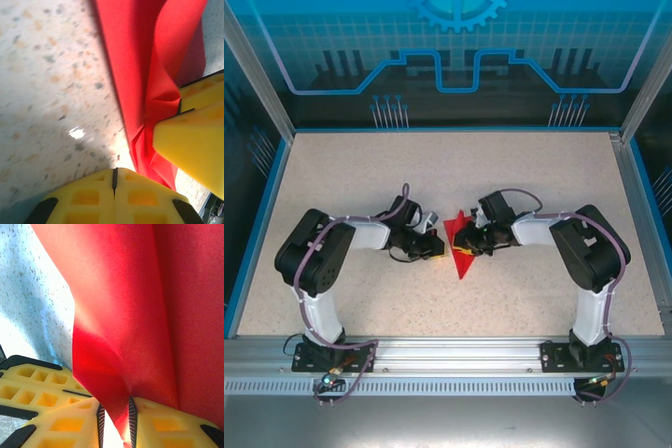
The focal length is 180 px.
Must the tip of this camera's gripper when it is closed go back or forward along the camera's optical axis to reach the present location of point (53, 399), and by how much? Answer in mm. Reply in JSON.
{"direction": "forward", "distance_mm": 19}

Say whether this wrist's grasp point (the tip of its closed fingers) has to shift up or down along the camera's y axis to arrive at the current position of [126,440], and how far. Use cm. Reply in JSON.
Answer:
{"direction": "down", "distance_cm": 2.4}

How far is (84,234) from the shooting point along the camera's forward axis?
6.5 centimetres

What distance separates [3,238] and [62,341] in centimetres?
10.5

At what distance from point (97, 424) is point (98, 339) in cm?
3.5

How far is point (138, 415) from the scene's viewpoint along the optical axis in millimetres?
69

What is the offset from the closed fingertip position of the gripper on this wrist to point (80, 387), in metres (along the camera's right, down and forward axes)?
(-0.024, -0.001, 0.031)

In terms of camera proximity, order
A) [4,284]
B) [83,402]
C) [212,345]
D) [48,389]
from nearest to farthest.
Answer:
[212,345] → [83,402] → [48,389] → [4,284]

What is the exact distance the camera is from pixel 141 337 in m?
0.068

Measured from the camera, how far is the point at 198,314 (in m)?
0.054

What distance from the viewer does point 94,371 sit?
0.285ft

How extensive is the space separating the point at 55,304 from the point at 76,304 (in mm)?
45

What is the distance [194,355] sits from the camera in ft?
0.196

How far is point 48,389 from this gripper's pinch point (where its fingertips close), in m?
0.047

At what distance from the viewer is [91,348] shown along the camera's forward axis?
85 mm

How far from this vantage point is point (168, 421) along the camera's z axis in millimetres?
69

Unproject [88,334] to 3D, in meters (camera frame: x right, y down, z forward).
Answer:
(-0.011, -0.001, 0.084)

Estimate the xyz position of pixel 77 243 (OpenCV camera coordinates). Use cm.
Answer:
(-1.3, -3.5, 6.8)

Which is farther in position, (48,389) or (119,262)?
(48,389)

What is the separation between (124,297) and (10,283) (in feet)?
0.526

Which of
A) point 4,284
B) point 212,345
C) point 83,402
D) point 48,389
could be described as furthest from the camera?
point 4,284

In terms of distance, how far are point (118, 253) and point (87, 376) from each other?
2.21 inches

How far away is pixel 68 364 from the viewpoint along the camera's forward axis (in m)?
0.140

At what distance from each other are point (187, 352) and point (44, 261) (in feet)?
0.330

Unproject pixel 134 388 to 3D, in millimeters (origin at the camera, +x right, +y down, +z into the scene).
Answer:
(10, 24, 82)

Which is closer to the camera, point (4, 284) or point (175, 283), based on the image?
point (175, 283)

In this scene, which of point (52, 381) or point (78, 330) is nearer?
point (78, 330)
